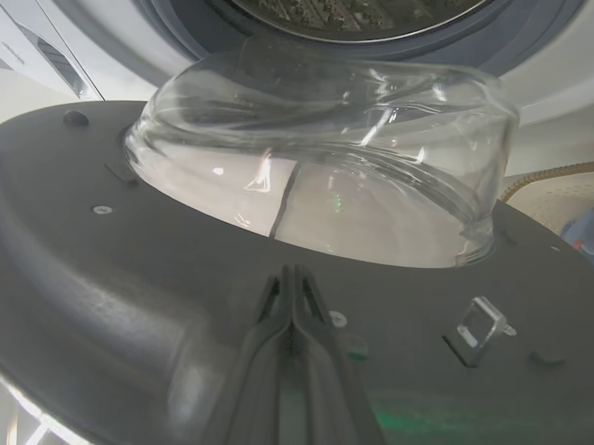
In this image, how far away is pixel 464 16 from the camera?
34.7cm

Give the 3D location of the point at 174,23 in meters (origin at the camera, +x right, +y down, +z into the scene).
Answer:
(-0.105, -0.168, 0.274)

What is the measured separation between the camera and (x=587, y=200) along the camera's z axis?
0.42 m

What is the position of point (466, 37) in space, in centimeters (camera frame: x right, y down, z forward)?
(17.3, -19.1, 34.6)

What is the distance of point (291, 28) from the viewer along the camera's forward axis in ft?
1.16

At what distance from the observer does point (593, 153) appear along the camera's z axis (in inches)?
17.29

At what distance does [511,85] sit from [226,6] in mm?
300

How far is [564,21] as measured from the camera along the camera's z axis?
26.4 centimetres

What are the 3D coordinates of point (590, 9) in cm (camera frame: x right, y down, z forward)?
(21.7, -15.8, 24.4)

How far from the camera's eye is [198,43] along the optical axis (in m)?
0.30

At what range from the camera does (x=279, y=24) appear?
0.34m

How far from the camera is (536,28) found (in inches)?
11.43

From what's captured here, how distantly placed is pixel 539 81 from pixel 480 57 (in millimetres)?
67

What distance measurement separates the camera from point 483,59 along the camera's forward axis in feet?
1.08
